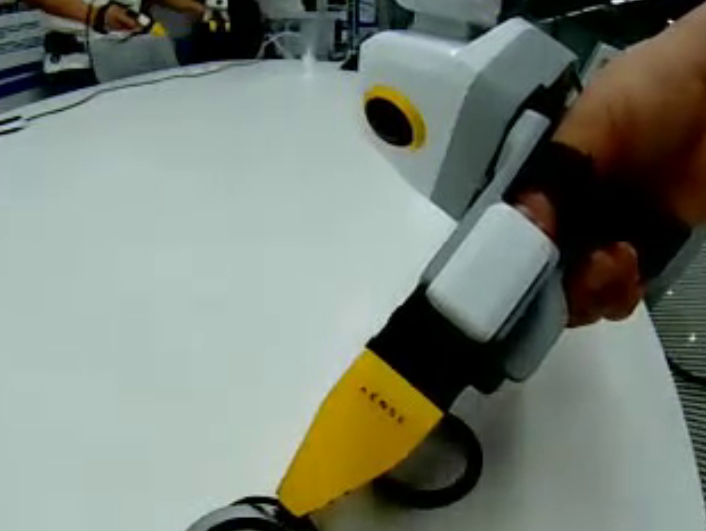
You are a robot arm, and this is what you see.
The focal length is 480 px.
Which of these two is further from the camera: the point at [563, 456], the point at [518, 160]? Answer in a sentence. That would be the point at [563, 456].
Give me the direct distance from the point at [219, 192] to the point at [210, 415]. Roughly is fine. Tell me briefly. Roughly 10 in in a straight line.
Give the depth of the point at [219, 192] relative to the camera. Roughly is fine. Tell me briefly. 16 in, roughly.
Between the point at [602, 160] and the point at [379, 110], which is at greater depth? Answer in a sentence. The point at [379, 110] is further.
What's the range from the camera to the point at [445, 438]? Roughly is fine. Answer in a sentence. It's about 7 in away.
